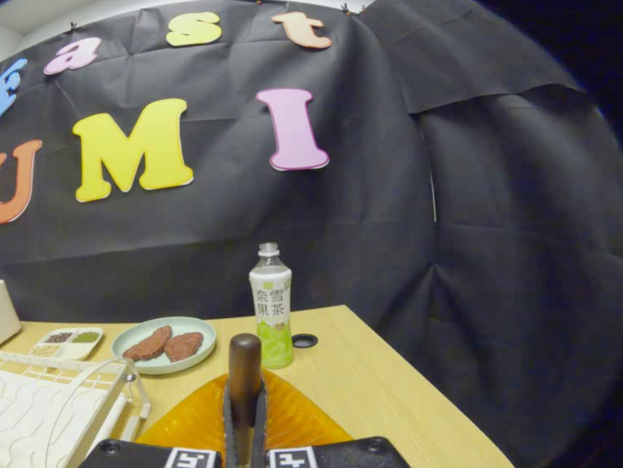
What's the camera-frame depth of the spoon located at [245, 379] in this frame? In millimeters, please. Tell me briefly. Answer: The spoon located at [245, 379] sits 95 millimeters from the camera.
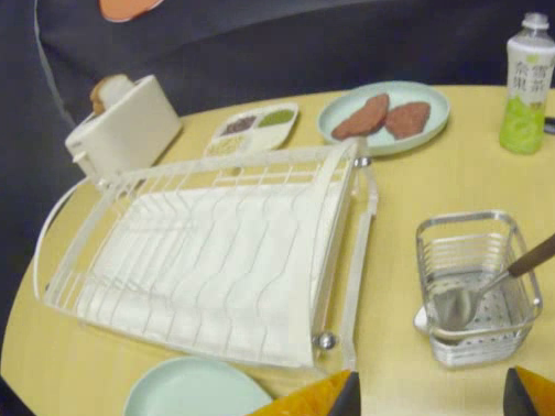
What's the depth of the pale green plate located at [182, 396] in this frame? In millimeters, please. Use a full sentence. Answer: The pale green plate located at [182, 396] sits 288 millimeters from the camera.
